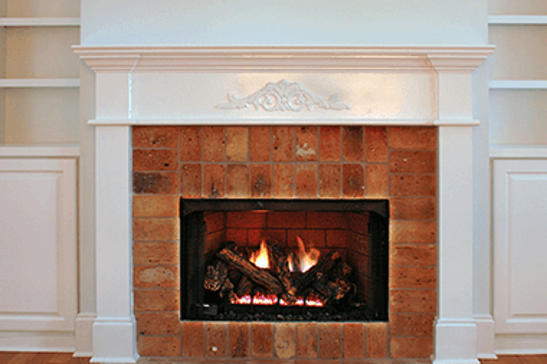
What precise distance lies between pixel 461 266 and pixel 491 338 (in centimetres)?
37

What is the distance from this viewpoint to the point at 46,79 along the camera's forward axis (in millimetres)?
2632

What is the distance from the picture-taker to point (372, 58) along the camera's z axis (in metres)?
2.27

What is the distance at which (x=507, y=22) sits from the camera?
2.49m

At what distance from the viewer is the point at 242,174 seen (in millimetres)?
2362

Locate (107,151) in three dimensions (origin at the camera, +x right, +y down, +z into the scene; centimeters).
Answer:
(-72, -13, 237)

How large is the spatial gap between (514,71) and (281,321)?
1688 millimetres

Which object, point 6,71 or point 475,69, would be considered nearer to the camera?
point 475,69

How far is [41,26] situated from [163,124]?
1002 millimetres

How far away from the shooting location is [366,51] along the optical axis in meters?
2.24

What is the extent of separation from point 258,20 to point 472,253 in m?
1.40

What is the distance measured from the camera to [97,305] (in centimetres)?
242

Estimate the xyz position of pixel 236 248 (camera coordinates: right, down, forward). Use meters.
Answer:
(-0.18, 0.32, 2.61)

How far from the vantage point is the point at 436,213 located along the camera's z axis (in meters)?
2.35

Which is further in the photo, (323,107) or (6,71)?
(6,71)

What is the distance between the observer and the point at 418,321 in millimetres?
2367

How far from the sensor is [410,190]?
2.35m

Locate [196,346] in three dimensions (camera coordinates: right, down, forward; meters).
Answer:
(-0.34, 0.72, 2.40)

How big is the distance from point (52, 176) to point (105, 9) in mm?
783

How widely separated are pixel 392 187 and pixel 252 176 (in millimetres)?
610

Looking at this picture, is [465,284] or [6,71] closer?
[465,284]
